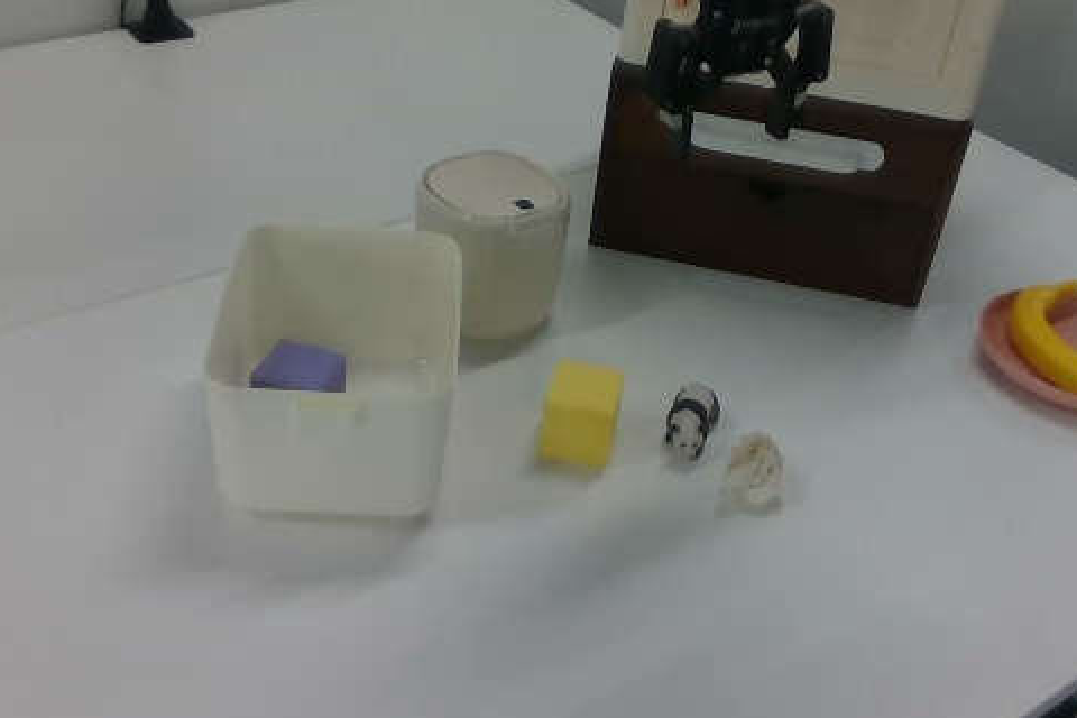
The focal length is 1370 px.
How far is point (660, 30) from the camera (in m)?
0.967
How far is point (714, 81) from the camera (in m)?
0.981
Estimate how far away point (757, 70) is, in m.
1.003
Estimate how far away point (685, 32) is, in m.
0.953
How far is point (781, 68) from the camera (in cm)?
100.4
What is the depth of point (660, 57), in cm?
97.0
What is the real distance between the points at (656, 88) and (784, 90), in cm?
11.5
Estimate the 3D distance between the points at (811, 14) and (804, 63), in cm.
4.6
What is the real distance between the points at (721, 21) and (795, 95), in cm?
10.7
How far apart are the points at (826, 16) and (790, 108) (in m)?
0.074
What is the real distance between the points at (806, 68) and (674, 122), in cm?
12.0
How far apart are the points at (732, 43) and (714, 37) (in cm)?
1.6
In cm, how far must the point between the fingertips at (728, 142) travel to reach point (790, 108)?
5.3
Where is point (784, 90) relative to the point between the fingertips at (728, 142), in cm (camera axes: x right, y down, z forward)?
4.2, -3.9, -0.3
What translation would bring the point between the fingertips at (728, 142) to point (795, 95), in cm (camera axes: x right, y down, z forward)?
5.0, -3.5, -0.4
